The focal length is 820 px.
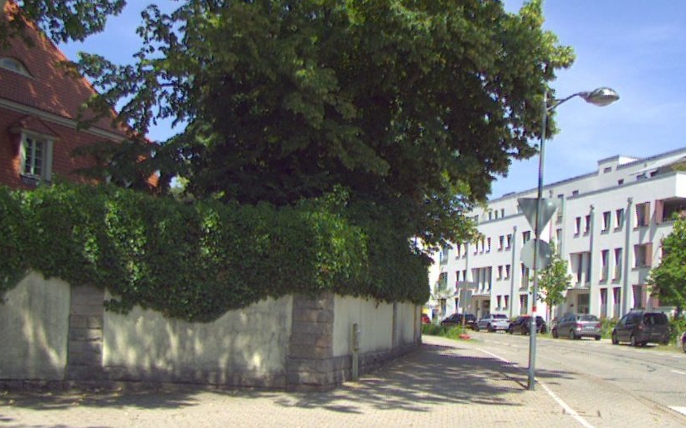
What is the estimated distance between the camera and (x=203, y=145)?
18568mm

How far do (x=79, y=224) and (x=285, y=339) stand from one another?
13.3 feet

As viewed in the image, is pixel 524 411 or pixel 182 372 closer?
pixel 524 411

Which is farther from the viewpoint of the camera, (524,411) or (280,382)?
(280,382)

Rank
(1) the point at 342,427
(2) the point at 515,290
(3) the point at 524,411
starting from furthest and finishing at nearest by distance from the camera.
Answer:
1. (2) the point at 515,290
2. (3) the point at 524,411
3. (1) the point at 342,427

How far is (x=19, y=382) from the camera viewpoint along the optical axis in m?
13.1

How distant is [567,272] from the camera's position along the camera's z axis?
69.9m

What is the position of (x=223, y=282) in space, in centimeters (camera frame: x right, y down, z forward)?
(-211, 115, 1429)

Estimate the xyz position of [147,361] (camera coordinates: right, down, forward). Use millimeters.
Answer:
(-3453, 2482, 14079)

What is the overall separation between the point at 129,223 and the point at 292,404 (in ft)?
14.1

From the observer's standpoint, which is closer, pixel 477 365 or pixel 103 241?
pixel 103 241

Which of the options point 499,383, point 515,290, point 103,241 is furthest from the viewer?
point 515,290

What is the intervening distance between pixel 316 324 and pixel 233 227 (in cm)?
218

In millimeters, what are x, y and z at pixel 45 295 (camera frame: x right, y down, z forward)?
(-5053, 1302, 13524)

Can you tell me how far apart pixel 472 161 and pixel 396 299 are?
3.94m

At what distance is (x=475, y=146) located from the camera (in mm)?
20574

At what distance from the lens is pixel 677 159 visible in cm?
6382

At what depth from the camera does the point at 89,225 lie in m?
13.8

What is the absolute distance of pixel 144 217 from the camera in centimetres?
1416

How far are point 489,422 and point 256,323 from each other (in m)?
4.77

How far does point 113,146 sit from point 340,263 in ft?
21.7

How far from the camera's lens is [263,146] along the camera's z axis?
741 inches

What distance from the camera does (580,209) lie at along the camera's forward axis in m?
69.3
